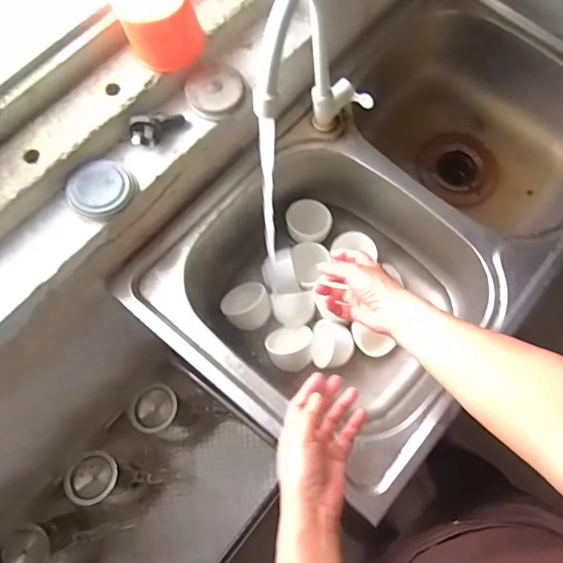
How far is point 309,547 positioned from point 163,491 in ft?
1.944

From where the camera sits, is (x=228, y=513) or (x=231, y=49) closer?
(x=231, y=49)

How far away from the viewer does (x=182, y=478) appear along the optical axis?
0.914 m

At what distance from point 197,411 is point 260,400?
334mm

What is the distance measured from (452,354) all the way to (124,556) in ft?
2.549

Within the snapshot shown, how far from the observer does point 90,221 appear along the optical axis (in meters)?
0.617

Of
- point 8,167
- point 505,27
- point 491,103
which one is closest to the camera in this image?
point 8,167

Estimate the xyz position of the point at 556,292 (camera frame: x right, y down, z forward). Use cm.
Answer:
(96.9, 3.9, 147.1)

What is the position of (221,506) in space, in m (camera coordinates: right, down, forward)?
(-0.106, 0.422, 0.867)

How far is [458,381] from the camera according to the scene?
1.284ft

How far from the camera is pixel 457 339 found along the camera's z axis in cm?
40.0

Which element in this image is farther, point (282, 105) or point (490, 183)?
point (490, 183)

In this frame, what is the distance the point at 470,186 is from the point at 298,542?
726 millimetres

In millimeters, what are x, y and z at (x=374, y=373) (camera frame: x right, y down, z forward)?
(162, 160, 762)

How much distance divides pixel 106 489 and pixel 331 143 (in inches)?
27.05

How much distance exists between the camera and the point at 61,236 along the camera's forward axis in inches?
24.35

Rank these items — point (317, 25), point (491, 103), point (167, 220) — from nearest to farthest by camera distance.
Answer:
point (317, 25) < point (167, 220) < point (491, 103)

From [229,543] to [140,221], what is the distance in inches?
23.61

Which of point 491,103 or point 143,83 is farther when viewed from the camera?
point 491,103

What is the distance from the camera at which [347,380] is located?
31.01 inches

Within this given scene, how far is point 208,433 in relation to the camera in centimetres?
91.1

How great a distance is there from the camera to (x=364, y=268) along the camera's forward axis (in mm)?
507

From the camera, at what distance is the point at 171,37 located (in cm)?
60.5
